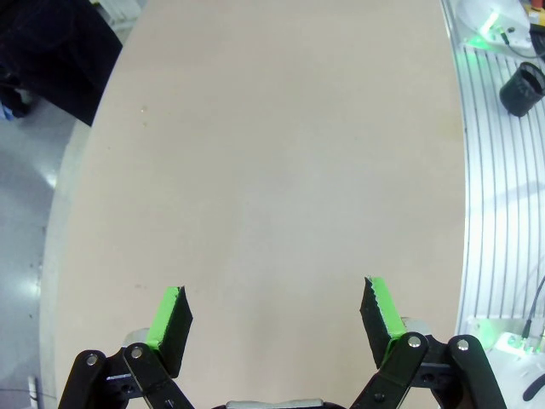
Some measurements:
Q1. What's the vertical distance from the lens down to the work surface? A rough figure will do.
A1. The camera is at 0.39 m.

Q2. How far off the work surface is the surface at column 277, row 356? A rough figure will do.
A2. Its height is 0.00 m.

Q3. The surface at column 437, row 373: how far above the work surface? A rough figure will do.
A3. Its height is 0.29 m.

